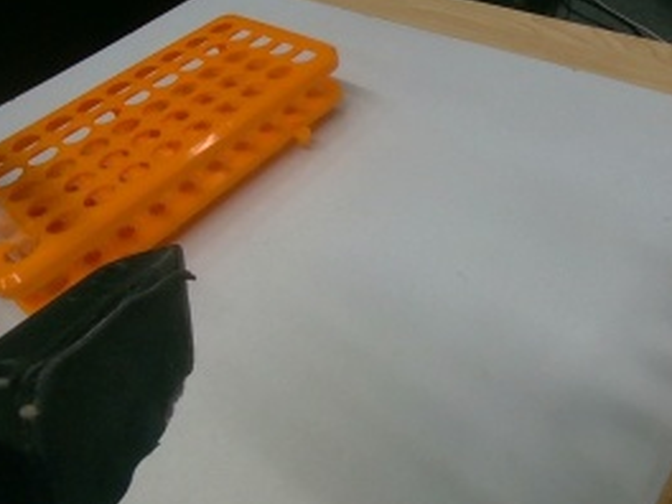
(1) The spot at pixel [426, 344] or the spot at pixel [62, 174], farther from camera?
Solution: The spot at pixel [62, 174].
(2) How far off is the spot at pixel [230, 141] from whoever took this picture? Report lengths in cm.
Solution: 33.6 centimetres.
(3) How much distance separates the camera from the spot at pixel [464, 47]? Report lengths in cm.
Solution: 42.9 centimetres.
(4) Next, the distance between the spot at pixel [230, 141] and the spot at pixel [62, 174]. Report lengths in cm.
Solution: 10.0 centimetres.
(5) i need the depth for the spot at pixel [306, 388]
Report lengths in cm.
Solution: 26.5 centimetres.
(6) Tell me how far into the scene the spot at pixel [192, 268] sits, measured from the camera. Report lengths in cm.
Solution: 33.2 centimetres.
